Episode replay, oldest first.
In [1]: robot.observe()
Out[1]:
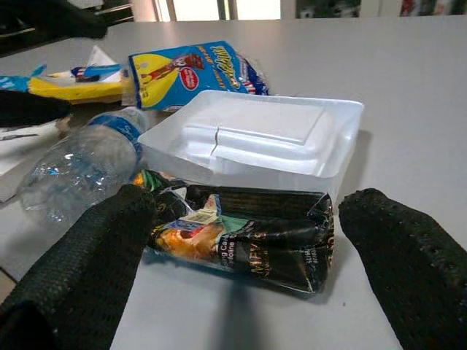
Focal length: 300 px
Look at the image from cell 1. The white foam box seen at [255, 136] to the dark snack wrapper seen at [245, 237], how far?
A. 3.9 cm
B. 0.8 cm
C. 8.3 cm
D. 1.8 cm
C.

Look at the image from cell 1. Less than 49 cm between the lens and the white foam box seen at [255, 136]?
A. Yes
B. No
A.

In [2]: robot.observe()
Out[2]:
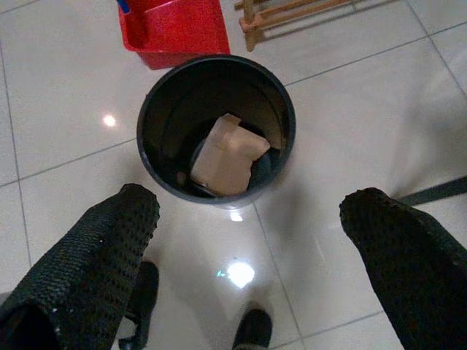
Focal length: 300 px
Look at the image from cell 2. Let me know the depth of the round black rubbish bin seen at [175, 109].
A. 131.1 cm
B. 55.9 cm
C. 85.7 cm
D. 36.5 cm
B.

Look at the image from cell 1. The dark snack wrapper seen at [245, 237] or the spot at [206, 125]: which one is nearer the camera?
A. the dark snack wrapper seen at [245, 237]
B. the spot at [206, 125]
A.

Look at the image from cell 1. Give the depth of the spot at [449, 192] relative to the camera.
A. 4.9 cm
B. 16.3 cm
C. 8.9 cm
B.

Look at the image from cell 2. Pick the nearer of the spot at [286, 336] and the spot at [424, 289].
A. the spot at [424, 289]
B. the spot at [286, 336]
A.

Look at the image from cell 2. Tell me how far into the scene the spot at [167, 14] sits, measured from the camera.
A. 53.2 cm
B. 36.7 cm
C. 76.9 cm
C.

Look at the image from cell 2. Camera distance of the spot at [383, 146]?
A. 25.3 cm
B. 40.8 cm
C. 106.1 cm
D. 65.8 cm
D.

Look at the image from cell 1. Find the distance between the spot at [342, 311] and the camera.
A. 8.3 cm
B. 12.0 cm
B.

